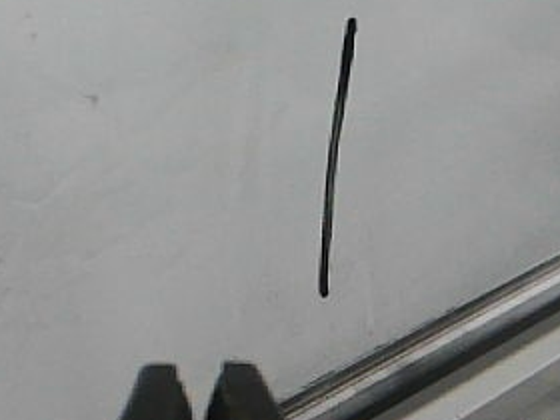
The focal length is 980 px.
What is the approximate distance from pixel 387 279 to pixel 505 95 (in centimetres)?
7.1

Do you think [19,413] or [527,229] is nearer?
[19,413]

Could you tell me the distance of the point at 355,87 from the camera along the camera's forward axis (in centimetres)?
27.6

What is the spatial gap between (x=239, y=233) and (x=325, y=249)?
0.123 ft

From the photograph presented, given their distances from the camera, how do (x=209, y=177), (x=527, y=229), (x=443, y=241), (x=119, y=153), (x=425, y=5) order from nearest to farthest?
1. (x=119, y=153)
2. (x=209, y=177)
3. (x=425, y=5)
4. (x=443, y=241)
5. (x=527, y=229)

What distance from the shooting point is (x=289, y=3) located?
247 millimetres

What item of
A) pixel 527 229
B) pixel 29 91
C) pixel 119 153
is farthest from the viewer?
pixel 527 229

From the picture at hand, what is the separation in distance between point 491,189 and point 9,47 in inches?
7.60

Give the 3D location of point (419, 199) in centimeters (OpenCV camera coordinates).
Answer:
(4.4, -0.4, 32.0)

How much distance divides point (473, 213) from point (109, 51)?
0.166 metres

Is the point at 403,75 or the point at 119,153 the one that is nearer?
the point at 119,153

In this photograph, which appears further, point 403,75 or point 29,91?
point 403,75

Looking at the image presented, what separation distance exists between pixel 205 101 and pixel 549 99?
0.478 ft

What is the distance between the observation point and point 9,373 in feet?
0.799

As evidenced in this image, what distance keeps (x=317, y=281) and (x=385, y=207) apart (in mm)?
31

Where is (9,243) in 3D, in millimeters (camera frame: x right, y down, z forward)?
(-63, 8, 225)

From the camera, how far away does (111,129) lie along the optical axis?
9.01 inches

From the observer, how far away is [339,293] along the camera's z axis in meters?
0.316

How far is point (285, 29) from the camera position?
0.819ft

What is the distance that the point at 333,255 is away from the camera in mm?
306

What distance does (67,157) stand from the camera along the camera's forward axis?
0.225 m

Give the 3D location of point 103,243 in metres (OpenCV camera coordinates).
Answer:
(-0.044, 0.008, 0.244)

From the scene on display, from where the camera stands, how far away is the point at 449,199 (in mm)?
331
